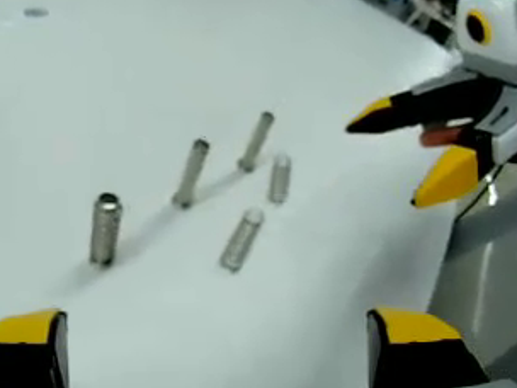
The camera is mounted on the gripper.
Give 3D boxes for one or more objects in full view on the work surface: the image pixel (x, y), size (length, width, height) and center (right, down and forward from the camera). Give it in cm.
- metal cylinder: [107, 210]; [1.4, 1.0, 5.8]; [-8.6, 2.6, 19.1] cm
- metal cylinder: [184, 196]; [1.3, 0.8, 5.7]; [-4.8, -1.0, 24.9] cm

